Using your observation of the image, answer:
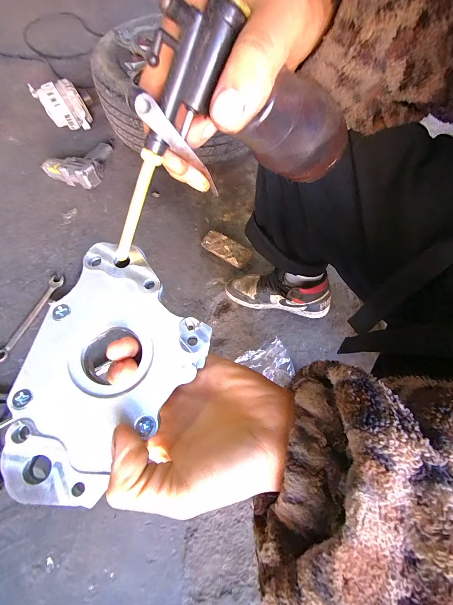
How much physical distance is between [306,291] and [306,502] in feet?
1.560

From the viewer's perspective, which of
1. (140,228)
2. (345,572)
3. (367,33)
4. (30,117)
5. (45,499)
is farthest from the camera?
(30,117)

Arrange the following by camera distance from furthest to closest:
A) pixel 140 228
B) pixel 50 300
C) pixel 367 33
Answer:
pixel 140 228 > pixel 50 300 > pixel 367 33

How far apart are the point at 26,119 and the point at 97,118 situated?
1.086ft

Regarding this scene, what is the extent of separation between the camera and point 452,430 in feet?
0.466

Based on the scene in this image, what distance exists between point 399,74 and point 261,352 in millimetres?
506

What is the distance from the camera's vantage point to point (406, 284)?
29.0cm

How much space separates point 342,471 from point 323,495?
16 mm

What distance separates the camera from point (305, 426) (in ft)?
0.481

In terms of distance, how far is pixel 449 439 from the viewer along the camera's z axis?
0.139 metres

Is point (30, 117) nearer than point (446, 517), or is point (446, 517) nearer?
point (446, 517)

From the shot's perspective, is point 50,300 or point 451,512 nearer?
point 451,512

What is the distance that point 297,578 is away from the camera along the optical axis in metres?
0.126

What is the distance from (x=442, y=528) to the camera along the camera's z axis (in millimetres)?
111

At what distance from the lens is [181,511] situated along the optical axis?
0.448ft

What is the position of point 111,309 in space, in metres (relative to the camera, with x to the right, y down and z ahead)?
(-0.080, 0.004, 0.182)

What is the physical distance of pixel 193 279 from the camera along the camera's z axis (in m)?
0.774

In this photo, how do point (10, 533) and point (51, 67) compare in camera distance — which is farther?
point (51, 67)

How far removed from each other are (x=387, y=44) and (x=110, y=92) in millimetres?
862

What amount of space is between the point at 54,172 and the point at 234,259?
2.166 ft

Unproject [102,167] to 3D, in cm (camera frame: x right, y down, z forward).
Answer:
(-42.0, -46.4, 86.7)

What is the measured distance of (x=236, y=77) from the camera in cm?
11.5

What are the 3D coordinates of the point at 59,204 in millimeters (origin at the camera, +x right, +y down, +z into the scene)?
(-546, -323, 844)
